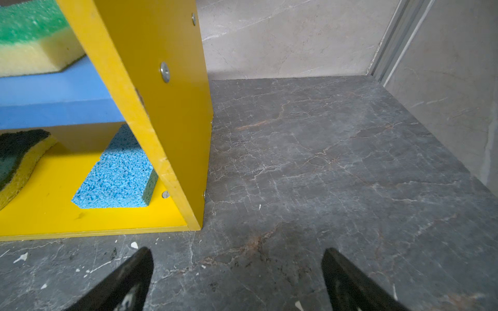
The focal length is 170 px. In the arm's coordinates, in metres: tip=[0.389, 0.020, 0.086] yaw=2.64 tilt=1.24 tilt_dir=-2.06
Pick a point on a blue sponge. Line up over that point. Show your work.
Blue sponge: pixel (122, 178)
Where the gripper would land: (239, 286)
Gap right in the image ≈ -0.131 m
Gap up in the image ≈ 0.093 m
Image right, in the arm's axes = (cos(yaw), sin(yaw)) = (cos(2.64), sin(2.64)) = (-0.877, 0.481)
Image up, in the arm's axes = (-sin(yaw), cos(yaw)) = (-0.481, -0.877)
Move = gap right × image right + gap up × image up = -0.131 × (-0.877, 0.481) + 0.093 × (-0.481, -0.877) = (0.070, -0.145) m
Goal = tip + move = (0.389, 0.020) + (0.070, -0.145) = (0.459, -0.125) m
Length of the move = √(0.070² + (-0.145)²) = 0.161 m
Lined up already (within 0.02 m)? 0.161 ≥ 0.02, so no
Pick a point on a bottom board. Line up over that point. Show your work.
Bottom board: pixel (40, 214)
Where the gripper would land: (239, 286)
Gap right in the image ≈ -0.218 m
Gap up in the image ≈ 0.063 m
Image right, in the arm's axes = (cos(yaw), sin(yaw)) = (cos(2.64), sin(2.64)) = (-0.877, 0.481)
Image up, in the arm's axes = (-sin(yaw), cos(yaw)) = (-0.481, -0.877)
Move = gap right × image right + gap up × image up = -0.218 × (-0.877, 0.481) + 0.063 × (-0.481, -0.877) = (0.161, -0.160) m
Goal = tip + move = (0.389, 0.020) + (0.161, -0.160) = (0.550, -0.140) m
Length of the move = √(0.161² + (-0.160)²) = 0.227 m
Lined up already (within 0.02 m)? 0.227 ≥ 0.02, so no
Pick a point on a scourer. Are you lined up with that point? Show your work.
Scourer: pixel (40, 47)
Where the gripper would land: (239, 286)
Gap right in the image ≈ -0.096 m
Gap up in the image ≈ 0.071 m
Image right, in the arm's axes = (cos(yaw), sin(yaw)) = (cos(2.64), sin(2.64)) = (-0.877, 0.481)
Image up, in the arm's axes = (-sin(yaw), cos(yaw)) = (-0.481, -0.877)
Move = gap right × image right + gap up × image up = -0.096 × (-0.877, 0.481) + 0.071 × (-0.481, -0.877) = (0.050, -0.108) m
Goal = tip + move = (0.389, 0.020) + (0.050, -0.108) = (0.439, -0.088) m
Length of the move = √(0.050² + (-0.108)²) = 0.119 m
Lined up (within 0.02 m)? 0.119 ≥ 0.02, so no
